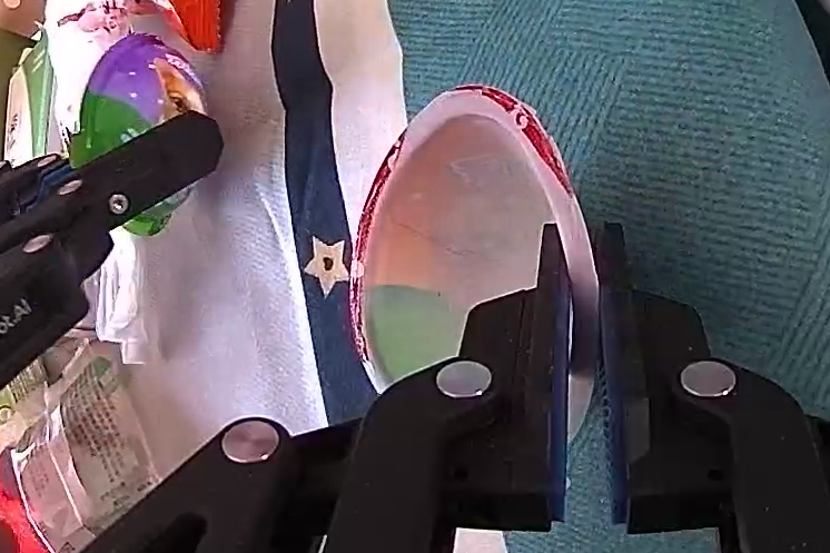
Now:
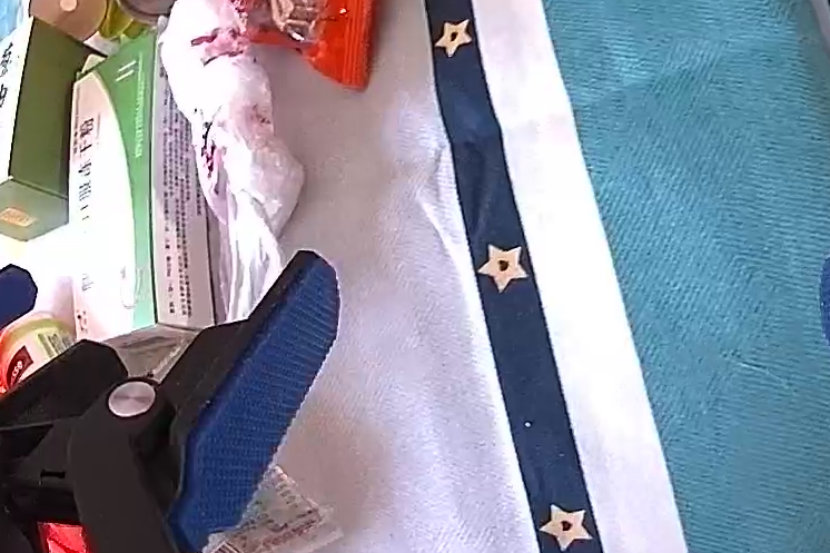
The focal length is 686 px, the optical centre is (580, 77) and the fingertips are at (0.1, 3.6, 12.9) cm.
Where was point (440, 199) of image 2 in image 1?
[272, 181]
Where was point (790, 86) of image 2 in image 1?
out of view
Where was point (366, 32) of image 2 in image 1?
out of view
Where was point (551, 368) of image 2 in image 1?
[370, 397]
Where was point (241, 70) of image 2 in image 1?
[102, 46]
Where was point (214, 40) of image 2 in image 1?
[81, 17]
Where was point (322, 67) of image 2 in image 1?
[184, 33]
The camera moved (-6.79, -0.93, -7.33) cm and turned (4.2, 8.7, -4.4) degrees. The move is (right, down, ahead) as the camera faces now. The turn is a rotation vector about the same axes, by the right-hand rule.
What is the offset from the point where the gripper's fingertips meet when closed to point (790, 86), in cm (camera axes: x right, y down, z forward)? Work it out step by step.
Match in image 1: out of view, so can't triangulate
Depth by eye ≈ 21.2 cm
Right of the camera ≈ 6.7 cm
Down from the camera ≈ 0.3 cm
Offset = (right, down, depth) − fingertips = (6.7, 0.3, 21.2) − (0.1, 3.6, 12.9) = (6.6, -3.3, 8.3) cm
Would the fingertips close on that exact spot? no
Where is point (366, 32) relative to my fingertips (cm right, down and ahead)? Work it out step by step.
Match in image 1: out of view, so can't triangulate
Depth by eye ≈ 26.5 cm
Right of the camera ≈ -8.5 cm
Down from the camera ≈ -1.8 cm
Offset = (right, down, depth) − fingertips = (-8.5, -1.8, 26.5) − (0.1, 3.6, 12.9) = (-8.6, -5.4, 13.6) cm
Would the fingertips close on that exact spot? no
